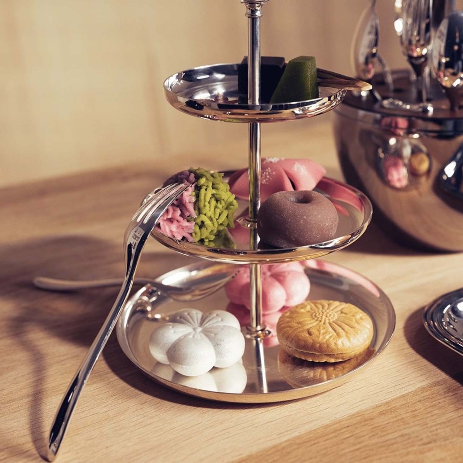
the bottom tier plate at pixel (258, 355) range from camera: 55.5cm
the white flower-shaped sweet at pixel (197, 341) / the middle tier plate at pixel (264, 252) larger: the middle tier plate
true length of the golden stamped biscuit at pixel (324, 330): 5.3cm
longest side of the bottom tier plate at pixel (258, 355): 15.4cm
